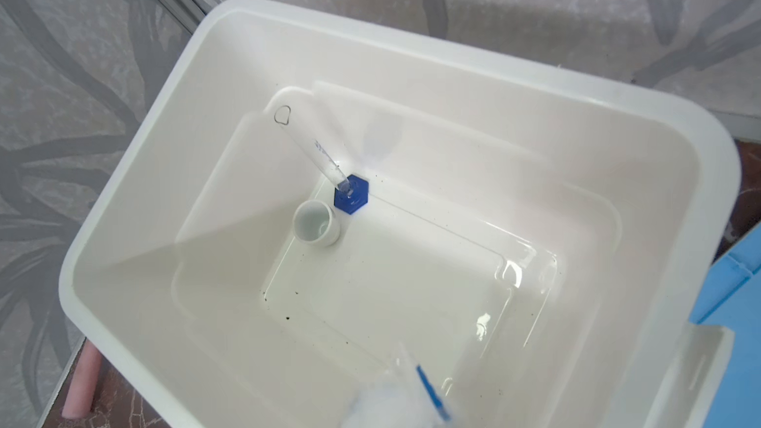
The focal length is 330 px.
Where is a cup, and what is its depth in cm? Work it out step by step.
Pixel: (315, 224)
Endpoints: (292, 223), (339, 223)
Apparent size = 339 - 292 = 47 px
True size: about 5.0 cm
Distance from the camera = focal length * true size / apparent size = 330 * 5.0 / 47 = 35.1 cm
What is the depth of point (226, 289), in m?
0.328
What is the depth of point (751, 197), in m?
0.266
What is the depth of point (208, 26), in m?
0.239
